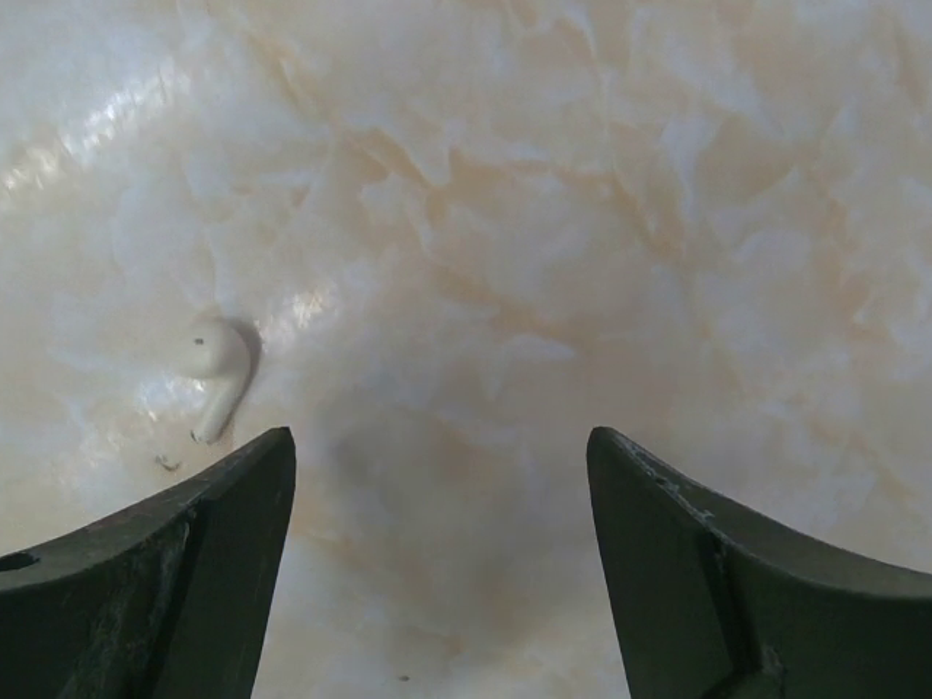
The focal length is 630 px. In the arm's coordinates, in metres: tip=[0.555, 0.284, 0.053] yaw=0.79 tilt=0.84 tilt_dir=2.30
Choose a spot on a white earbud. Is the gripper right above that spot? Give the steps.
White earbud: at (219, 356)
Spot straight below the gripper: (436, 428)
Error right in the picture ≈ -0.057 m
Error up in the picture ≈ 0.019 m
Picture right, in the arm's axes = (cos(yaw), sin(yaw)) = (cos(0.79), sin(0.79)) = (0.704, 0.710)
Picture up, in the arm's axes = (-sin(yaw), cos(yaw)) = (-0.710, 0.704)
Move = error right × picture right + error up × picture up = -0.057 × (0.704, 0.710) + 0.019 × (-0.710, 0.704) = (-0.054, -0.027) m
Target = tip + move = (0.555, 0.284) + (-0.054, -0.027) = (0.501, 0.257) m
Distance to move = √((-0.054)² + (-0.027)²) = 0.060 m
Lined up (within 0.02 m)? 0.060 ≥ 0.02, so no
